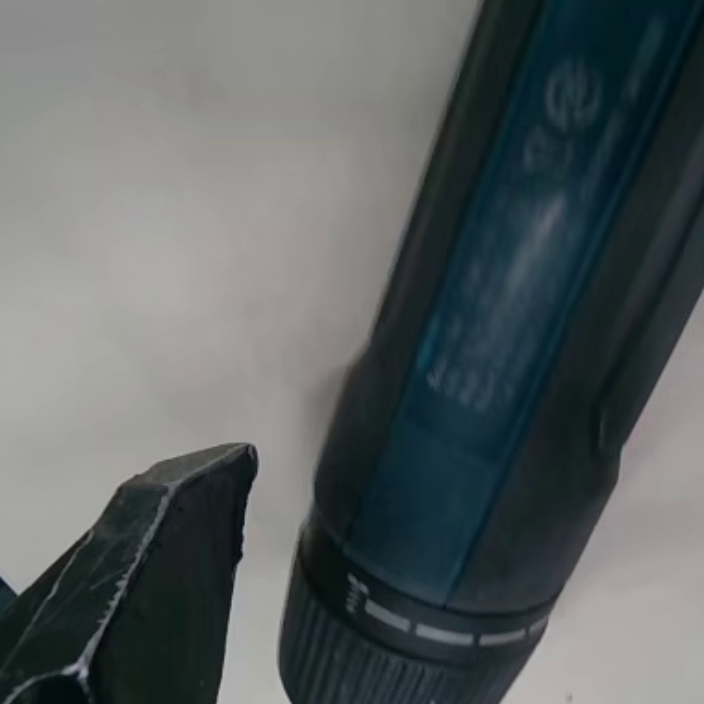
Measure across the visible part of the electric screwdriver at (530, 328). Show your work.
Physical size ≈ 3.3 cm
Edge pixels: (395, 265), (653, 386)
Size in the image = √((653 − 395)² + (386 − 265)²) = 285 px
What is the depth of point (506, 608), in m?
0.094
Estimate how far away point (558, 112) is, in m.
0.071
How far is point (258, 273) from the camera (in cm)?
10.7
